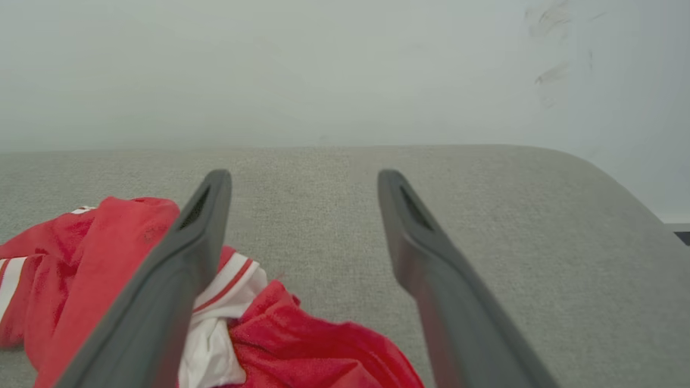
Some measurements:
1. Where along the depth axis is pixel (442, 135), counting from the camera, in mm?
641mm
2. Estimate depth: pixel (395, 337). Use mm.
246mm
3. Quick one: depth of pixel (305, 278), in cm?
27.6cm
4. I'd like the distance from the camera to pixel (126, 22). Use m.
0.503m
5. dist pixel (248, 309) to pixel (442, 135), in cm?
51.2cm
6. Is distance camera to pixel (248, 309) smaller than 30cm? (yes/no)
yes
